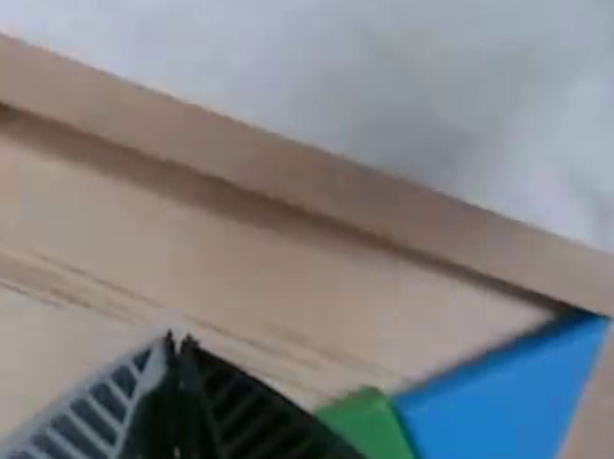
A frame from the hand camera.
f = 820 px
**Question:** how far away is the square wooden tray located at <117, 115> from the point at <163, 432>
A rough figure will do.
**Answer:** ~49 mm

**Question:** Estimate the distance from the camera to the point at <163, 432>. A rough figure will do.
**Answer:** It's about 115 mm away.

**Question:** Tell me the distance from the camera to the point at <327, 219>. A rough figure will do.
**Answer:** Its depth is about 132 mm.

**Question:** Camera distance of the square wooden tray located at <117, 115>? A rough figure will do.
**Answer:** It's 126 mm away.

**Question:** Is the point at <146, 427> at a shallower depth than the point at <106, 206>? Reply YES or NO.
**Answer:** YES

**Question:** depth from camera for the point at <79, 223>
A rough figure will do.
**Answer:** It's about 129 mm away.

